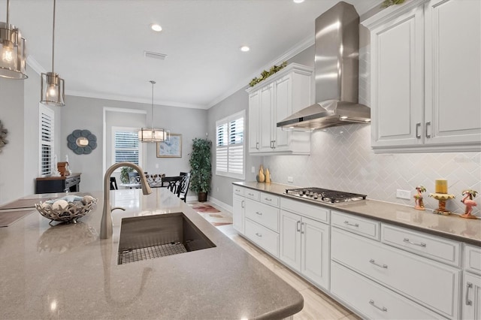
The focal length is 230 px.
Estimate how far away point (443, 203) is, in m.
1.83
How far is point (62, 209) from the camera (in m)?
1.38
